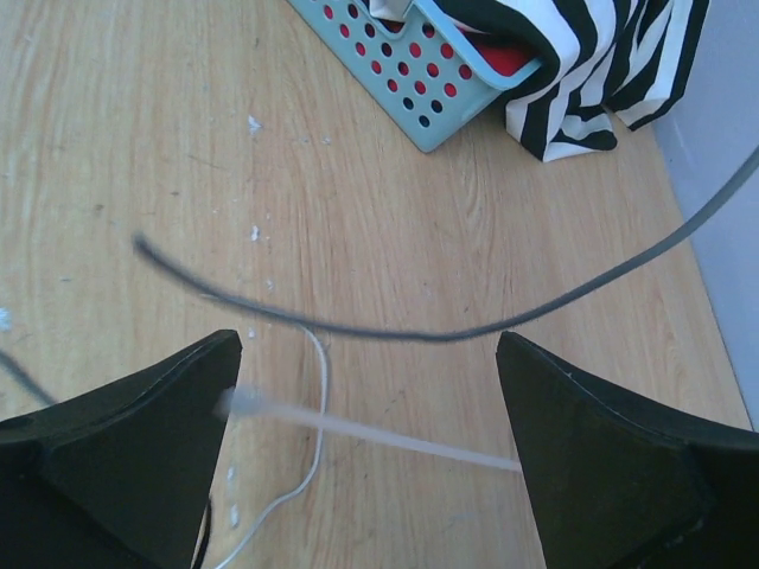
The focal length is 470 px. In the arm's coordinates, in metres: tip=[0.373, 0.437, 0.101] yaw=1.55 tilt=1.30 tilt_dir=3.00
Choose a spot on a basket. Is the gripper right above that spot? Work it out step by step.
Basket: at (422, 70)
Going straight down, the gripper lands at: (293, 390)
Offset right in the image ~ 0.047 m
Offset up in the image ~ 0.175 m
Image right, in the arm's axes = (cos(yaw), sin(yaw)) = (cos(1.55), sin(1.55)) = (0.021, 1.000)
Image up, in the arm's axes = (-sin(yaw), cos(yaw)) = (-1.000, 0.021)
Move = offset right * image right + offset up * image up = 0.047 * (0.021, 1.000) + 0.175 * (-1.000, 0.021) = (-0.174, 0.051) m
New position = tip + move = (0.373, 0.437) + (-0.174, 0.051) = (0.199, 0.488) m
Distance to move = sqrt((-0.174)**2 + 0.051**2) = 0.181 m
Lined up (within 0.02 m)? 0.181 >= 0.02, so no
